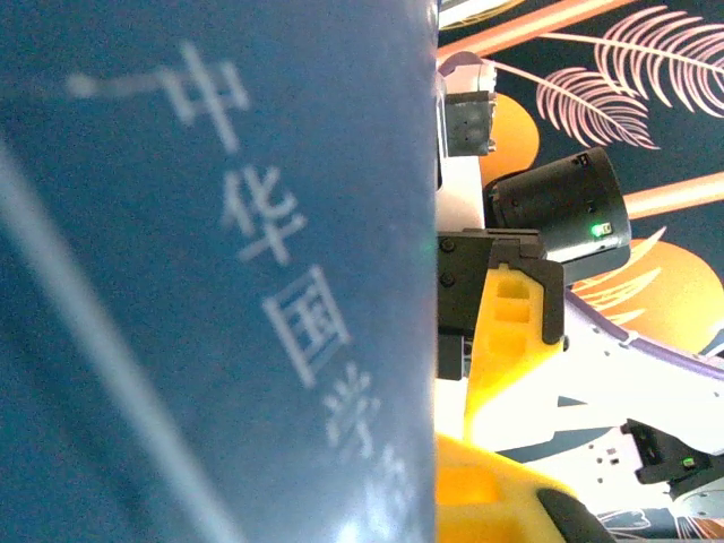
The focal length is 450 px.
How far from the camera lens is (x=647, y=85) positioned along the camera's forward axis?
2.446 ft

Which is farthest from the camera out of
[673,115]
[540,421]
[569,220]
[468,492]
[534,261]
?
[673,115]

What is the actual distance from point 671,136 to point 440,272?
2.514ft

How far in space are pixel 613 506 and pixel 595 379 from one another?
19.6cm

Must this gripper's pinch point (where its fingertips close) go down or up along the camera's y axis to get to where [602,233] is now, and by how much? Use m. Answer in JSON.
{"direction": "up", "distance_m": 0.056}

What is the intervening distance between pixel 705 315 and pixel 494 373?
2.647ft

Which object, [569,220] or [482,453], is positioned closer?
[482,453]

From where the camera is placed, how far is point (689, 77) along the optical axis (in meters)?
0.727

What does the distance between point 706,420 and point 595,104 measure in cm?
61.9

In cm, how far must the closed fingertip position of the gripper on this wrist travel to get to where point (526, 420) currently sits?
6.1

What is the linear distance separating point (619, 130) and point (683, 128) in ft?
0.311

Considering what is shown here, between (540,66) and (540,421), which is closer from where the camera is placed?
(540,421)

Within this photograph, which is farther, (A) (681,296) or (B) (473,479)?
(A) (681,296)

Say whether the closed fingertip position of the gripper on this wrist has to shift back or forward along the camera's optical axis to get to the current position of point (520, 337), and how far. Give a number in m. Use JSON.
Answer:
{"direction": "forward", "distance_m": 0.043}

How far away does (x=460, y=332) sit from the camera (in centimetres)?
19.8

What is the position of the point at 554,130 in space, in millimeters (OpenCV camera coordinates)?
(349, -256, 795)

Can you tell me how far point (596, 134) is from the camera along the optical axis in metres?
0.774

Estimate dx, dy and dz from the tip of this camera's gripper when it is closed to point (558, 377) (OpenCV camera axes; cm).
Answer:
(5.8, -0.3, 3.9)

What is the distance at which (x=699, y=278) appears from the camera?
733 millimetres

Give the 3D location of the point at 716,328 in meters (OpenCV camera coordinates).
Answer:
(0.588, 0.090, 0.729)

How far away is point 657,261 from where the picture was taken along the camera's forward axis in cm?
74.9

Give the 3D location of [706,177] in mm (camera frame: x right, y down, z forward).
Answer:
(569, -159, 727)

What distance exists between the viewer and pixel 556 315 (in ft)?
0.465

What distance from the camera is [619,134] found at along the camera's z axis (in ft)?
2.504

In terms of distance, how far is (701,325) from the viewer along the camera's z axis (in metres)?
0.735

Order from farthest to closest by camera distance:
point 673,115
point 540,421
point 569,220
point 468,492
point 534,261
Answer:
point 673,115
point 569,220
point 534,261
point 540,421
point 468,492

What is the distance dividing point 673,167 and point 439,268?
75.6cm
